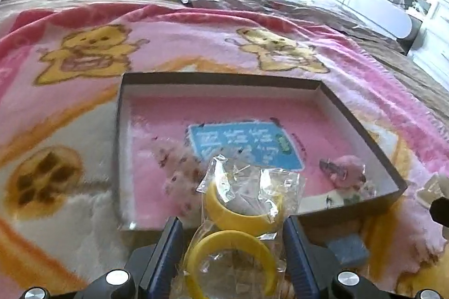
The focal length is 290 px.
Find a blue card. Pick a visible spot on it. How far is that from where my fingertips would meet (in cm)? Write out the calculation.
Where the fingertips would meet: pixel (230, 230), depth ≈ 13.1 cm
Blue card: pixel (246, 149), depth ≈ 32.4 cm
Ahead = object depth - fingertip depth = 32.4 - 13.1 = 19.3 cm
Right of the fingertips ≈ 1.7 cm
Down from the fingertips ≈ -4.4 cm
Straight-line distance = √(ahead² + right² + down²) = √(19.3² + 1.7² + (-4.4)²) = 19.9 cm
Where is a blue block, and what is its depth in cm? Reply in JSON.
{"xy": [347, 250], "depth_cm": 23.0}
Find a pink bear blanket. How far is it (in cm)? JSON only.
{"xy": [1, 231], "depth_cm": 19.3}
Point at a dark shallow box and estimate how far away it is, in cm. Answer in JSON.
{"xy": [361, 130], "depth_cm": 35.8}
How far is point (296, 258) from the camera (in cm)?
9.1
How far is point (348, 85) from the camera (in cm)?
51.8
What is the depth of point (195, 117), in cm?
35.4
